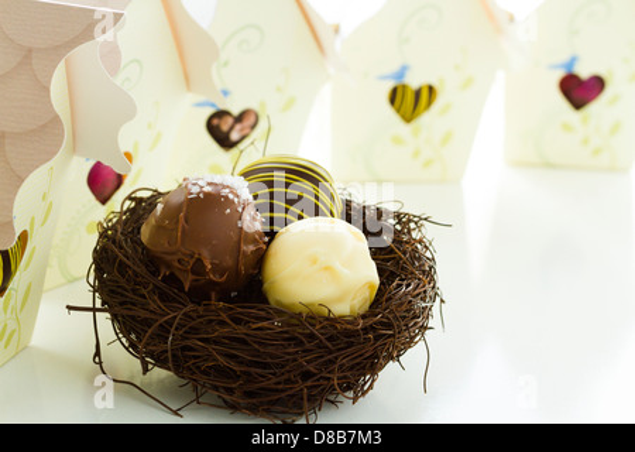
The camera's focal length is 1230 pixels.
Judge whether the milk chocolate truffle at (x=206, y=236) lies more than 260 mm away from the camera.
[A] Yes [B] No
[A]
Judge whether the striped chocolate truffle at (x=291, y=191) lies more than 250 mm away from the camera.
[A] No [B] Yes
[B]
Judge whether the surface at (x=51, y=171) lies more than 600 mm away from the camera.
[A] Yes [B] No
[B]
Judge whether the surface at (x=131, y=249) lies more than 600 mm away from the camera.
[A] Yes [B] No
[B]
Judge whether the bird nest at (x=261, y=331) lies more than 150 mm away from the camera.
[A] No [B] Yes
[B]
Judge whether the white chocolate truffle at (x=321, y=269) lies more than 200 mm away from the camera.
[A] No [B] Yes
[B]
